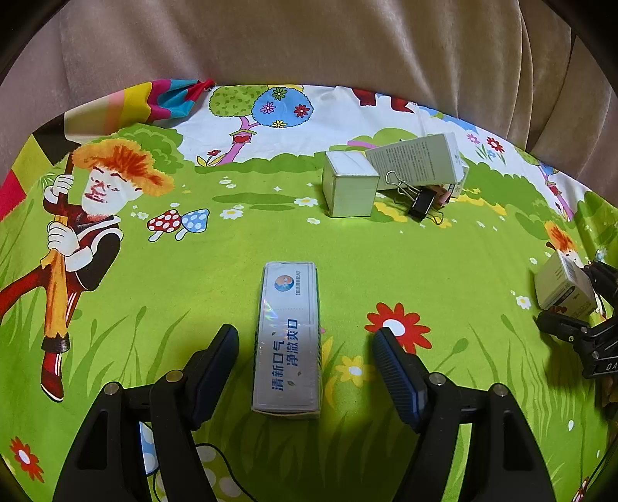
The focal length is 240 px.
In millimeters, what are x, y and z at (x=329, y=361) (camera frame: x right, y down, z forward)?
(12, 48, 114)

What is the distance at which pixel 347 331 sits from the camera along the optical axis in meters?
0.125

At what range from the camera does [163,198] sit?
20.5cm

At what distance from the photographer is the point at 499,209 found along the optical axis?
21.6 cm

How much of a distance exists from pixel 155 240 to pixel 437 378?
0.208 m

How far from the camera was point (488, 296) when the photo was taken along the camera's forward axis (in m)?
0.138

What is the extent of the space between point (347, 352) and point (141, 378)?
0.117m

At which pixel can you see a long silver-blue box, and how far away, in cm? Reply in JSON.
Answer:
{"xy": [287, 338], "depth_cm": 10.9}

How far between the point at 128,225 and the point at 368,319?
216 mm

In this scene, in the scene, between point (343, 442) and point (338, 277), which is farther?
point (338, 277)

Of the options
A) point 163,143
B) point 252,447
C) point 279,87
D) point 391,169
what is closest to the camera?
point 252,447

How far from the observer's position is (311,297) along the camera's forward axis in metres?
0.125

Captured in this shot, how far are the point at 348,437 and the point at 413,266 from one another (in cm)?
11.8

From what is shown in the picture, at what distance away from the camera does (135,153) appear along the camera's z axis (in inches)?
7.97

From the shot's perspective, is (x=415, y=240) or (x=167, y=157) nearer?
(x=415, y=240)

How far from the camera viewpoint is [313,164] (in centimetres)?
24.9

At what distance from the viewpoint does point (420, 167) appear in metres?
0.167

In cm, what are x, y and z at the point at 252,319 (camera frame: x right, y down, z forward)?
(-2.9, 3.0, 12.9)
